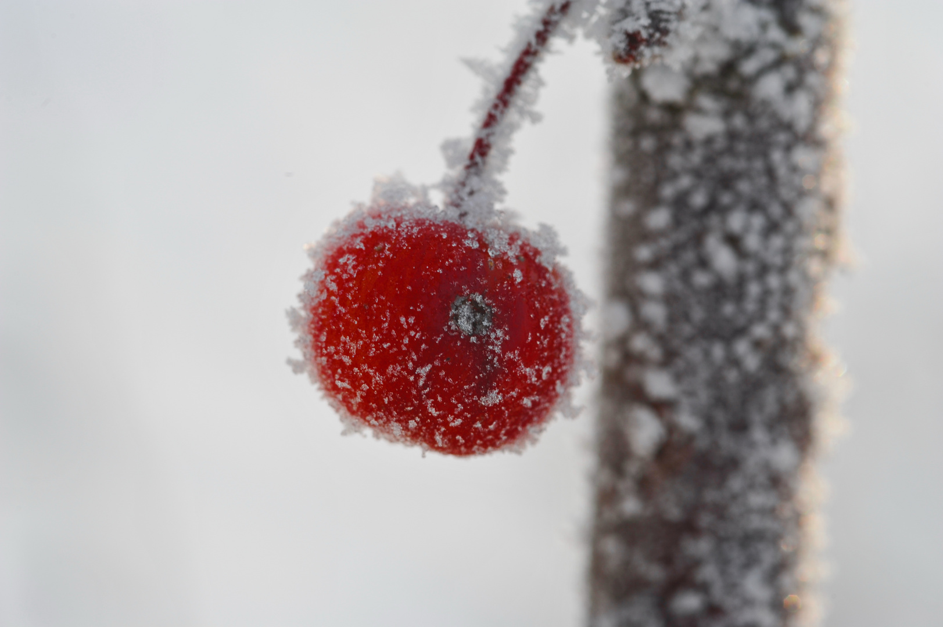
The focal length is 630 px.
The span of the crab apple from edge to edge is 12 mm.
